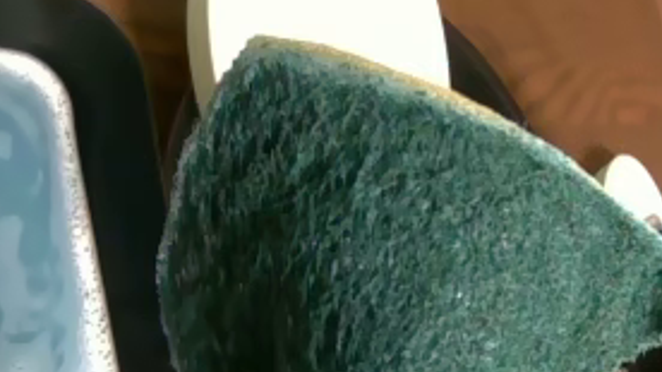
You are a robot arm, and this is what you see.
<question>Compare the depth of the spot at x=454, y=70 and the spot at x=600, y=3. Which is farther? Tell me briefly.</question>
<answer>Probably the spot at x=600, y=3.</answer>
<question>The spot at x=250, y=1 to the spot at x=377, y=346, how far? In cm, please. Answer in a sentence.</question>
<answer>It's about 27.5 cm.</answer>
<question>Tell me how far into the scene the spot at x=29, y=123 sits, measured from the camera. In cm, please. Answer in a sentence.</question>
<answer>It's 25.9 cm away.</answer>
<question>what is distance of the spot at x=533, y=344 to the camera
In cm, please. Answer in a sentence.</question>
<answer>Its depth is about 8.7 cm.</answer>
